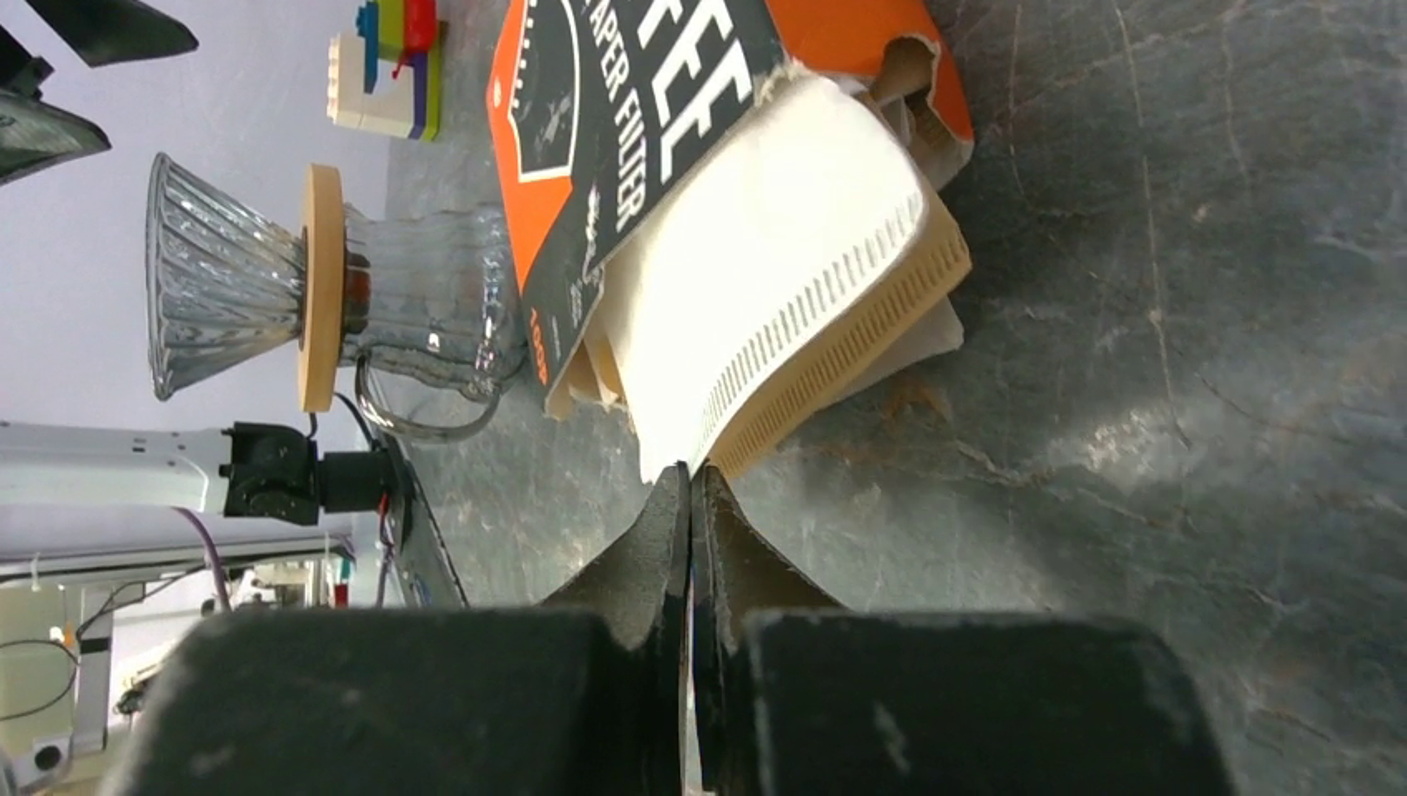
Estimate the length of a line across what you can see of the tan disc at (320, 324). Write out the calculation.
Real size ~ 11.1 cm
Opposite edges: (318, 410), (326, 167)
Size in the image = sqrt((326 - 318)**2 + (410 - 167)**2) = 243 px
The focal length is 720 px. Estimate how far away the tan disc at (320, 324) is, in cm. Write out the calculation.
Distance = focal length * real size / size in the image = 720 * 11.1 / 243 = 32.9 cm
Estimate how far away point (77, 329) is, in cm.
81.1
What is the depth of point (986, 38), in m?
0.15
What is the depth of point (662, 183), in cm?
14.4
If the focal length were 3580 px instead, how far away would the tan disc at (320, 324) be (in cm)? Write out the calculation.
Distance = focal length * real size / size in the image = 3580 * 11.1 / 243 = 163.5 cm
